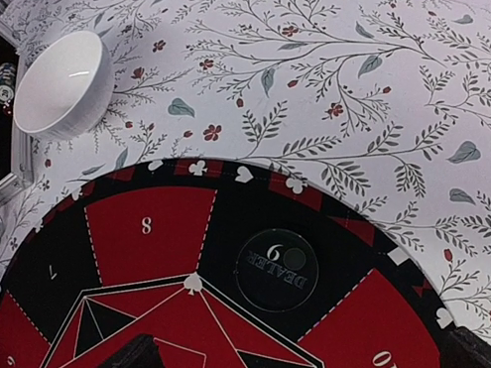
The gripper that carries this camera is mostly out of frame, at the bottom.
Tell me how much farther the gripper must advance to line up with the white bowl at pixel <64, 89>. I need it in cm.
Something like 24.1 centimeters.
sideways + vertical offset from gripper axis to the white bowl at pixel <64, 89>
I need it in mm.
Go 244 millimeters to the left and 52 millimeters up.
